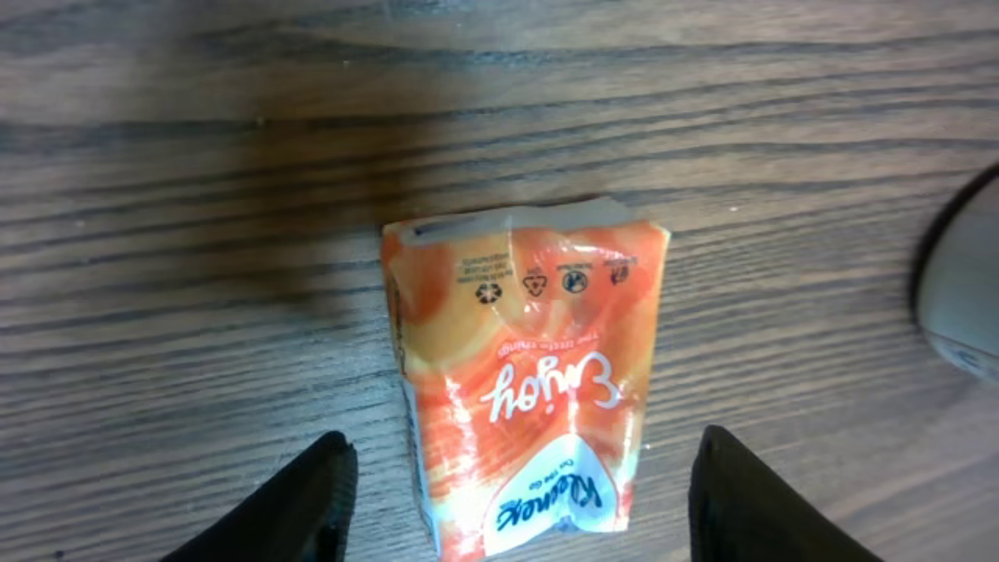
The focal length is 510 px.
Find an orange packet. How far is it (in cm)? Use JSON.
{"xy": [522, 283], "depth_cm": 8.9}
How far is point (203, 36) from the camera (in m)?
0.087
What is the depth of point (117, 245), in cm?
9.7
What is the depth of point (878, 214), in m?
0.136
